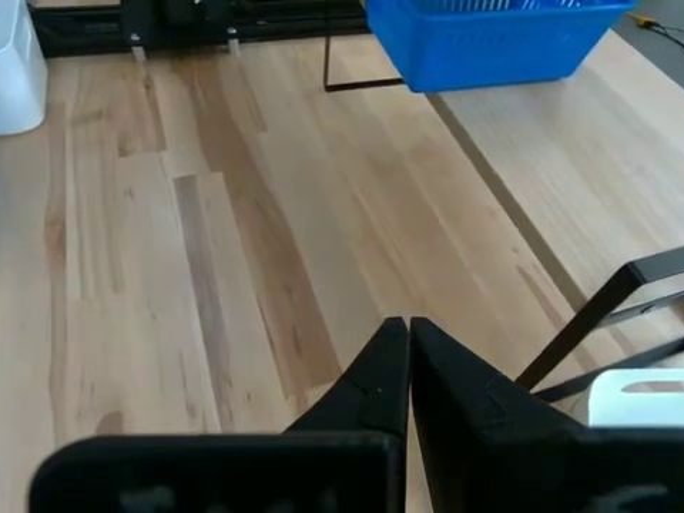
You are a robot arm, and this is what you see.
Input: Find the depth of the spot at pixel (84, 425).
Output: It's roughly 30 cm from the lens.
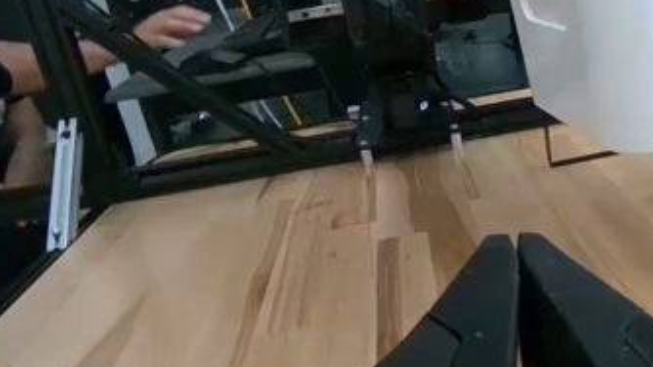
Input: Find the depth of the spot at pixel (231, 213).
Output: It's roughly 71 cm from the lens.
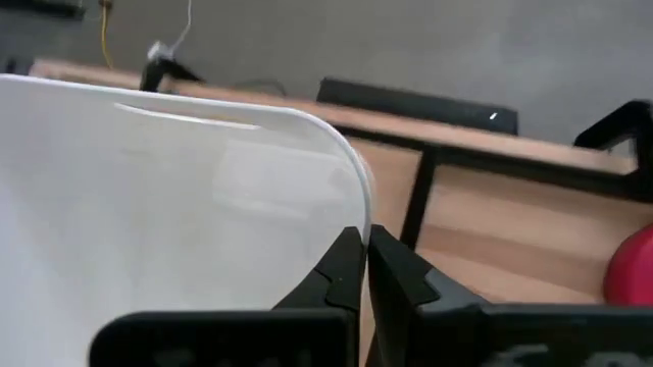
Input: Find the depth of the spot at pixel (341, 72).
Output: It's roughly 134 cm from the lens.
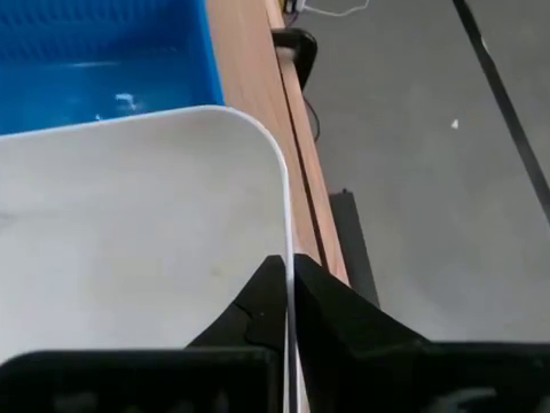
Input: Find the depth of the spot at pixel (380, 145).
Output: It's roughly 148 cm from the lens.
